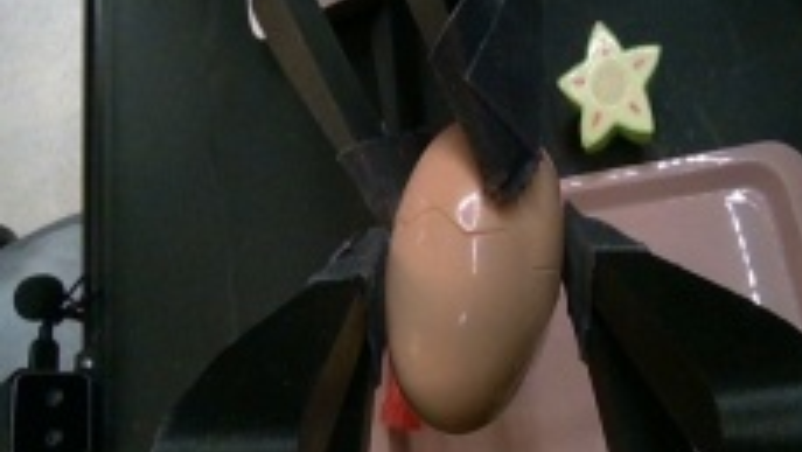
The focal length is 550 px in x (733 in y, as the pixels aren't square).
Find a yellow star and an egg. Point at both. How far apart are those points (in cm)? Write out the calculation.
Yellow star: at (607, 89), depth ≈ 25.9 cm
Egg: at (471, 282), depth ≈ 11.3 cm
Gap in the image plane ≈ 8.6 cm
Depth gap = 25.9 - 11.3 = 14.6 cm
Total distance = √(gap in the image plane² + depth gap²) = √(8.6² + 14.6²) = 16.9 cm
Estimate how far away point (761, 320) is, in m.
0.088
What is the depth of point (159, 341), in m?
0.347
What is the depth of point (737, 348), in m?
0.082
